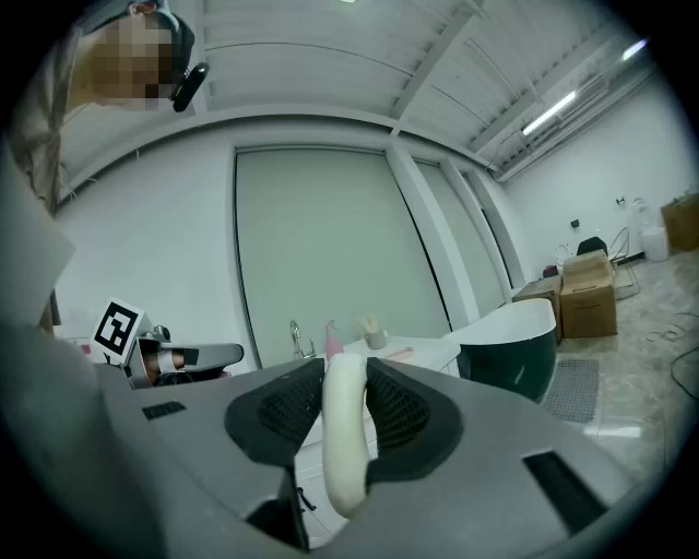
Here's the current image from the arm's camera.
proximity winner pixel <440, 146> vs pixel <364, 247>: pixel <364, 247>
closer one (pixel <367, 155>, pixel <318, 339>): pixel <318, 339>
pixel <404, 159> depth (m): 1.59
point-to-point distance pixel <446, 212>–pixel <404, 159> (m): 0.82
